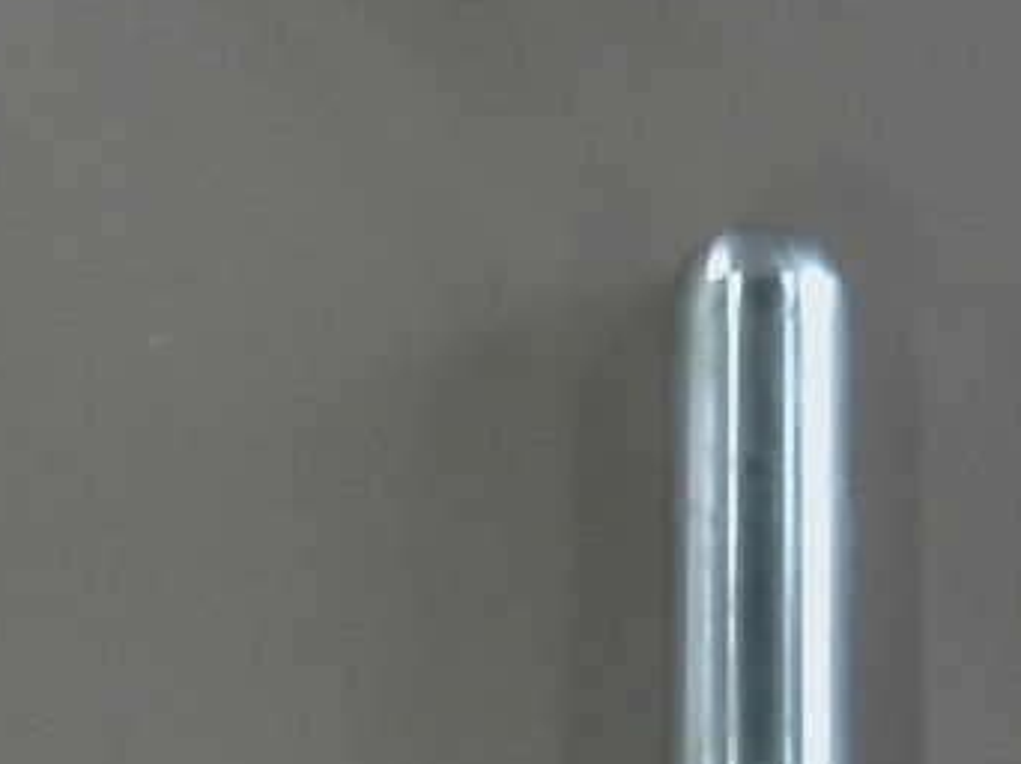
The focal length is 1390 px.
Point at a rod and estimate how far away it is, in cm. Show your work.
Pixel: (756, 637)
Edge pixels: (679, 629), (844, 630)
Size in the image = sqrt((844 - 679)^2 + (630 - 629)^2) = 165 px
True size: about 2.1 cm
Depth = focal length * true size / size in the image = 1390 * 2.1 / 165 = 17.7 cm
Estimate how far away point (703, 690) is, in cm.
18.0
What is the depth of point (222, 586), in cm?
19.6
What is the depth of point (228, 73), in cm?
19.9
